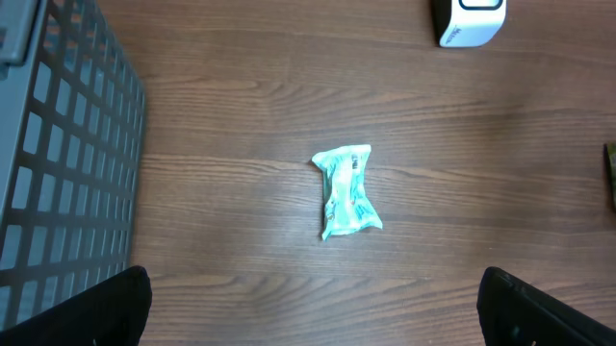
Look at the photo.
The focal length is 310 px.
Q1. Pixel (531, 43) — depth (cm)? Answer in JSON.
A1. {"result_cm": 54.5}

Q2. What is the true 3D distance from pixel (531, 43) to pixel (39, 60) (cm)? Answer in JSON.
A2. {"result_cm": 68.0}

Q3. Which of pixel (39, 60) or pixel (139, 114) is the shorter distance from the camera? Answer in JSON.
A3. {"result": "pixel (39, 60)"}

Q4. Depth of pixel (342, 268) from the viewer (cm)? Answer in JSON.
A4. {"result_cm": 43.2}

